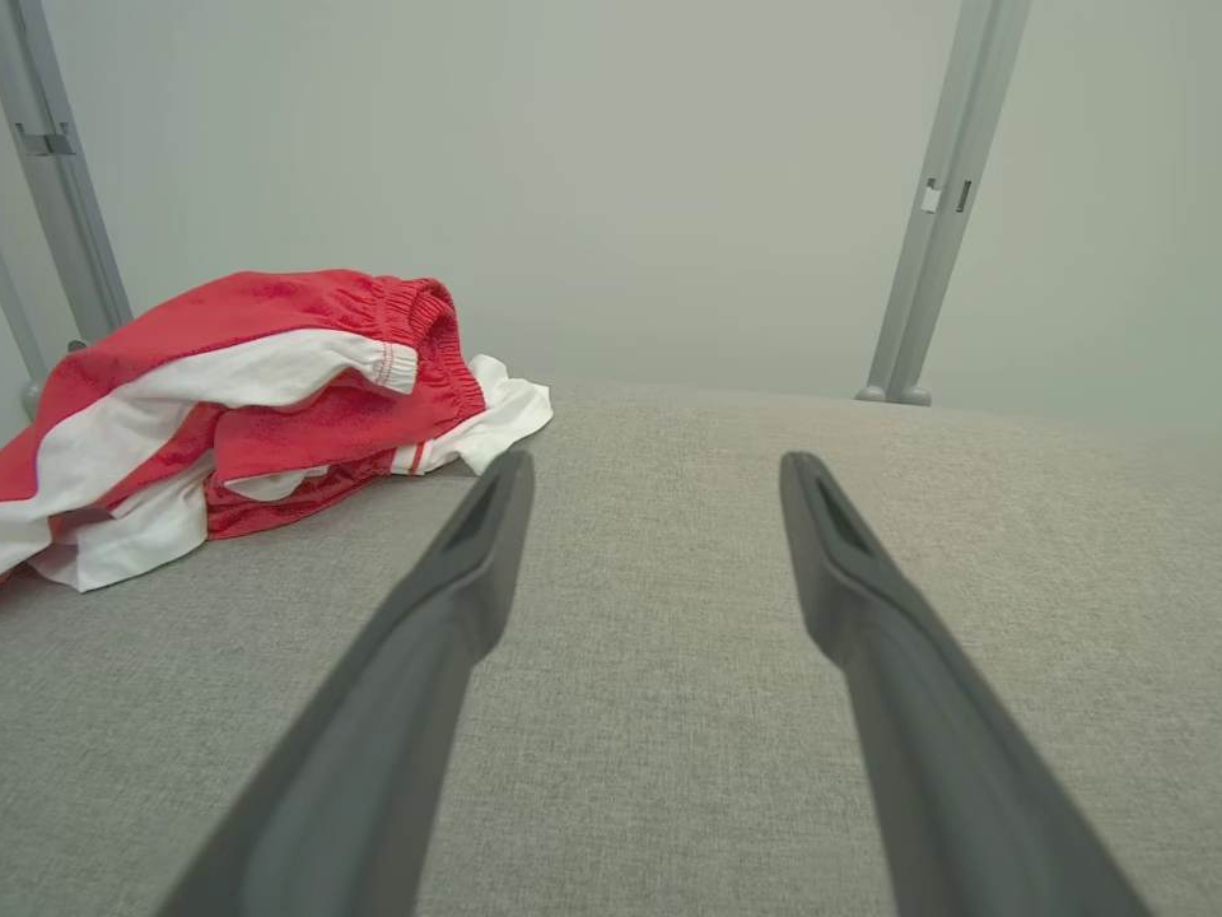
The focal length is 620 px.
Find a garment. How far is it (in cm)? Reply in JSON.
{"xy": [243, 406], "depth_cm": 26.2}
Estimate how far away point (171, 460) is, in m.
0.27
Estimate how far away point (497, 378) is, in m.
0.40
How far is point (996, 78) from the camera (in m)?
0.62
